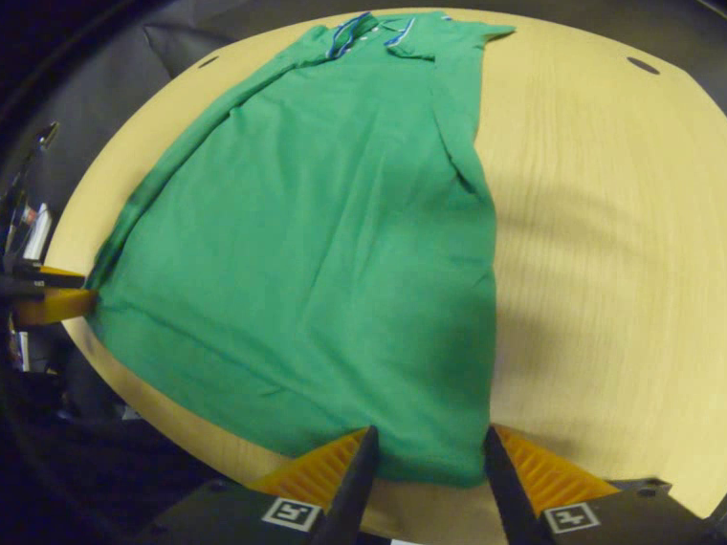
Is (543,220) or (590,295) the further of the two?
(543,220)

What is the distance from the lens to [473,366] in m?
0.12

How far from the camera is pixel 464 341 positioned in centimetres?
12.9

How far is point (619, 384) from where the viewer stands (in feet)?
0.34

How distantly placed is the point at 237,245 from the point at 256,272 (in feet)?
0.09

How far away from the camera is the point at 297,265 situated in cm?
16.3

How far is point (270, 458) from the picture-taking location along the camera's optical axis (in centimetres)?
13.5

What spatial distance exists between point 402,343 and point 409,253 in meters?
0.05

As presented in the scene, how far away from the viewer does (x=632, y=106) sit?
0.17 meters

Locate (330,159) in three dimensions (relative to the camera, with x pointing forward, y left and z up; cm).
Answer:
(18.8, 2.5, 8.4)

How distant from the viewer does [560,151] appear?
0.16m

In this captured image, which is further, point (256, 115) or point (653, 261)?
point (256, 115)

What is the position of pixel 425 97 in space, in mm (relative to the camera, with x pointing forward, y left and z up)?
(203, -38, 160)

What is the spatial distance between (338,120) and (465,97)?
10.0 centimetres

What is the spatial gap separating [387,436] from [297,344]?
0.220 feet

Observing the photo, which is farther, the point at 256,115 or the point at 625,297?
the point at 256,115

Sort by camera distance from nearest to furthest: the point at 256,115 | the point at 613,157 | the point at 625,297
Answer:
the point at 625,297 < the point at 613,157 < the point at 256,115

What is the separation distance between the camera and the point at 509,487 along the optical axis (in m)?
0.07

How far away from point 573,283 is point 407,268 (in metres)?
0.09

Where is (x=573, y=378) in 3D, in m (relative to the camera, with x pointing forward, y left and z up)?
(0.111, -0.097, -0.056)

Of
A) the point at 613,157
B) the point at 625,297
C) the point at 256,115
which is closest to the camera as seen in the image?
the point at 625,297

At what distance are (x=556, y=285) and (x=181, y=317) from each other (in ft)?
0.73

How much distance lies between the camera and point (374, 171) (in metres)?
0.18
